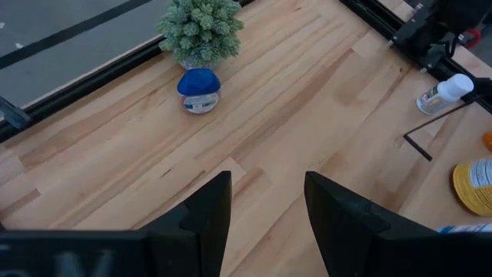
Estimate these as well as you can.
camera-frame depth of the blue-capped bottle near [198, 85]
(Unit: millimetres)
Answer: 391 millimetres
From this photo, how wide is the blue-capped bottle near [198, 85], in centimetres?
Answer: 6.6 centimetres
